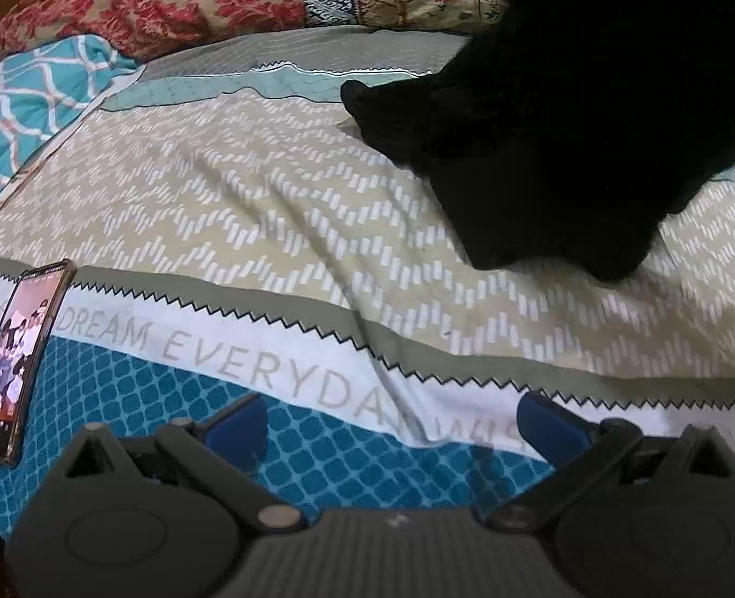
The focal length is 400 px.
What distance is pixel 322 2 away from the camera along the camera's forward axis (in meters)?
0.48

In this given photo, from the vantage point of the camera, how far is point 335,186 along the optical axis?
0.898 ft

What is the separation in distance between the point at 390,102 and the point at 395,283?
0.525 ft

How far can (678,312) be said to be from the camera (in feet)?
0.70

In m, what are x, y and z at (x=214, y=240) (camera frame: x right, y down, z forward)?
(-0.101, -0.039, 0.249)

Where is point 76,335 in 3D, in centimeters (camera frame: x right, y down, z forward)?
(-19.0, 2.3, 20.9)

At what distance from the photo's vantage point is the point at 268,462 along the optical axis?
0.17m

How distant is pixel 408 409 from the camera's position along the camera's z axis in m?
0.19

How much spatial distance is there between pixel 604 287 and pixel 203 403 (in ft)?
0.82

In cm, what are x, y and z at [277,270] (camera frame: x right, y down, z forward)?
(-5.3, -1.7, 23.2)

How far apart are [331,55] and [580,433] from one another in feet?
1.70

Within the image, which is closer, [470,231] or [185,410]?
[185,410]

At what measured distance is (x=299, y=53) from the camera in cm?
45.8

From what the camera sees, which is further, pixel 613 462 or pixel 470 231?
pixel 470 231

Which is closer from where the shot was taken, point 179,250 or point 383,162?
point 179,250

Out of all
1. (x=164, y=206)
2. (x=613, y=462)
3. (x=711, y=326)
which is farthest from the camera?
(x=164, y=206)

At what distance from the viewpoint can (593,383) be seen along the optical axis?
192 mm

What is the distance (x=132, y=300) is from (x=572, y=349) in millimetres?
267

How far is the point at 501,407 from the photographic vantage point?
0.18 metres

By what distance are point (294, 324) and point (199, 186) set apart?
155mm

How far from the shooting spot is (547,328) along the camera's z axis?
0.702 ft

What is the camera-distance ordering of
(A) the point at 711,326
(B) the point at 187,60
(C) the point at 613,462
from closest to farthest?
1. (C) the point at 613,462
2. (A) the point at 711,326
3. (B) the point at 187,60
